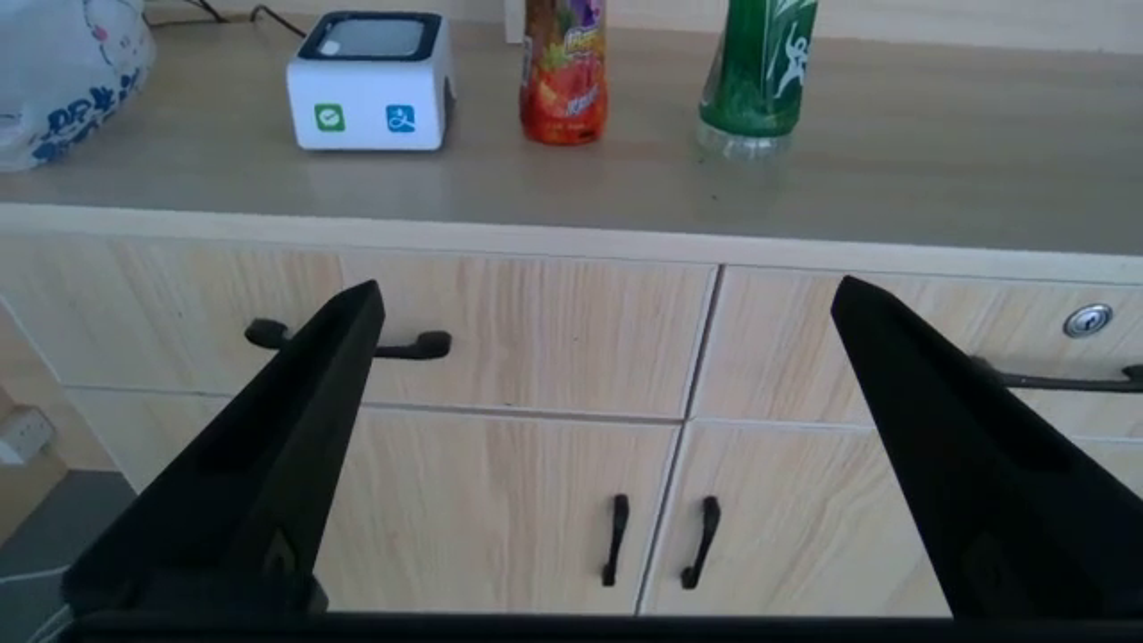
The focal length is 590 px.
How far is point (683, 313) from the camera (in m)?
0.344
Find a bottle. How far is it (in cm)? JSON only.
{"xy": [565, 41], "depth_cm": 35.6}
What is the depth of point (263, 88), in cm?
49.3
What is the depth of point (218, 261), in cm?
33.0
